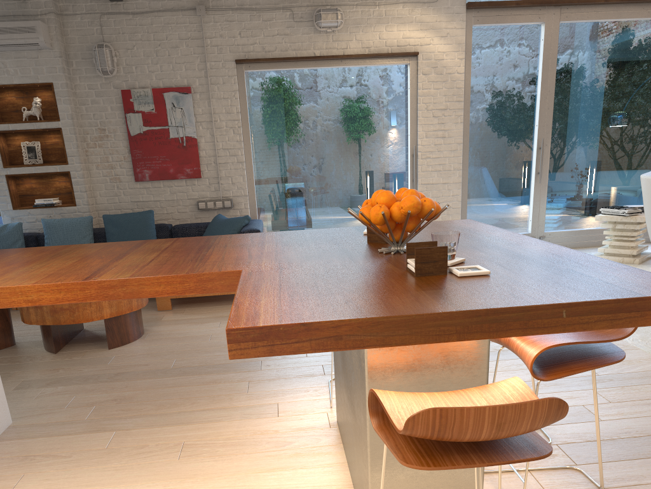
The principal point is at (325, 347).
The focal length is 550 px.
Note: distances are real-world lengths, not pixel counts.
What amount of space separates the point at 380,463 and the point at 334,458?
0.75 metres

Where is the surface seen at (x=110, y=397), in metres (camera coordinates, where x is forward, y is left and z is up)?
(3.24, 1.26, -0.29)

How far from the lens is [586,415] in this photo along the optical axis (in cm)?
271

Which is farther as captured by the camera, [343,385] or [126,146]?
[126,146]

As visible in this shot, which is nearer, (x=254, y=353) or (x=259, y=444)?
(x=254, y=353)

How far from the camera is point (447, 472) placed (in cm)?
176

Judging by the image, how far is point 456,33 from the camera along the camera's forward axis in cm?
613

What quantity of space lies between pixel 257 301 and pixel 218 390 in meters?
1.92

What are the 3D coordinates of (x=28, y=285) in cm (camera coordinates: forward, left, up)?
(180, 96, 20)

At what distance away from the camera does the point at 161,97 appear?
6034 millimetres

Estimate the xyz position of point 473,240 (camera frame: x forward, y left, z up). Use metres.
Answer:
(2.18, -0.59, 0.42)

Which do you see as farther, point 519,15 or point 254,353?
point 519,15

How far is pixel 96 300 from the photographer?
183 cm

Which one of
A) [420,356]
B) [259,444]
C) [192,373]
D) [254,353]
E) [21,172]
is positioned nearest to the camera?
[254,353]

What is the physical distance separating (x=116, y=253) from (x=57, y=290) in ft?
1.97

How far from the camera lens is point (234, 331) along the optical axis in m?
1.20

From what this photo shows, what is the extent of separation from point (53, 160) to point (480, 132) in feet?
16.1

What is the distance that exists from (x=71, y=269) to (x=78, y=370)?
73.2 inches

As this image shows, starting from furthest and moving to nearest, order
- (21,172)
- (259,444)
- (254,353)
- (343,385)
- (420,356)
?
(21,172)
(259,444)
(343,385)
(420,356)
(254,353)

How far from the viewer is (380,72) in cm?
628

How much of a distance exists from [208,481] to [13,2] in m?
5.74

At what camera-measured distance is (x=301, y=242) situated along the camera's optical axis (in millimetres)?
2387

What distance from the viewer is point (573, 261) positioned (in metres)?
1.69
